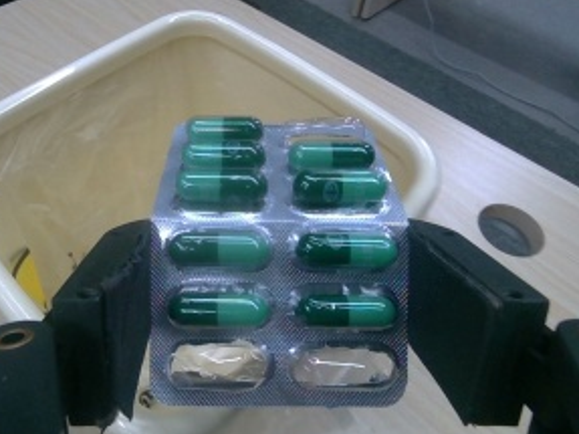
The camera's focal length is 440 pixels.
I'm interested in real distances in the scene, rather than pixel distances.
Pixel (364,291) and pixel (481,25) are 76.8 inches apart.
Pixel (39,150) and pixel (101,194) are 2.1 inches apart.
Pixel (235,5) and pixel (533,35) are 64.4 inches apart.
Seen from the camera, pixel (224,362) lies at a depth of 3.3 inches.
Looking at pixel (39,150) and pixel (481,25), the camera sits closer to pixel (39,150).
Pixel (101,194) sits 9.5 inches from the camera.
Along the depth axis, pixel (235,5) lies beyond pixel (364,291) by 16.0 inches.
